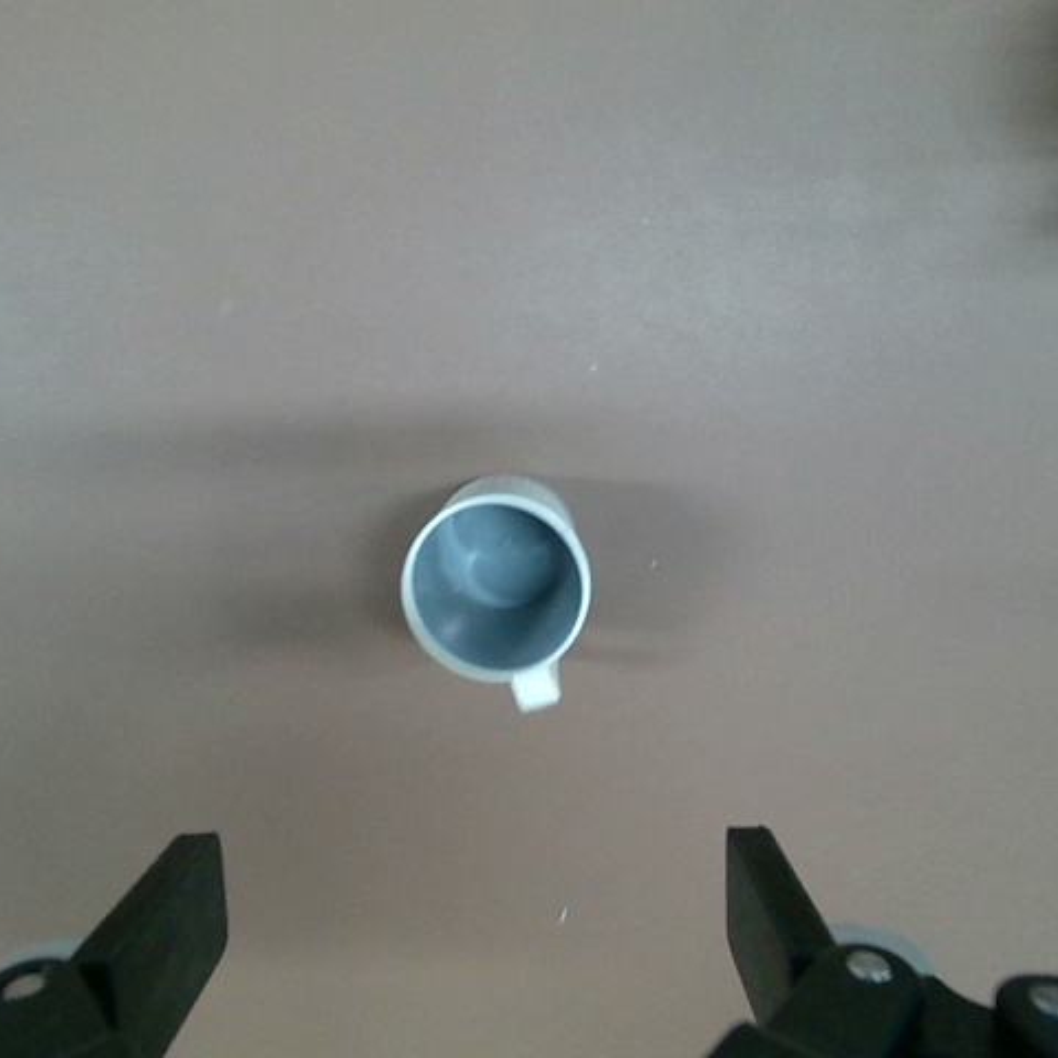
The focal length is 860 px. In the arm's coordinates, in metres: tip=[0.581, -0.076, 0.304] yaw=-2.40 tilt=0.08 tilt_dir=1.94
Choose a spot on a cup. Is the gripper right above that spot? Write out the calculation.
Cup: pixel (497, 578)
Where the gripper would land: (525, 534)
Offset right in the image ≈ -0.016 m
Offset up in the image ≈ -0.025 m
Image right, in the arm's axes = (cos(yaw), sin(yaw)) = (cos(-2.40), sin(-2.40)) = (-0.737, -0.675)
Image up, in the arm's axes = (-sin(yaw), cos(yaw)) = (0.675, -0.737)
Move = offset right * image right + offset up * image up = -0.016 * (-0.737, -0.675) + (-0.025) * (0.675, -0.737) = (-0.005, 0.029) m
New position = tip + move = (0.581, -0.076) + (-0.005, 0.029) = (0.576, -0.047) m
Distance to move = sqrt((-0.005)^2 + 0.029^2) = 0.029 m
Lined up (within 0.02 m)? 0.029 >= 0.02, so no
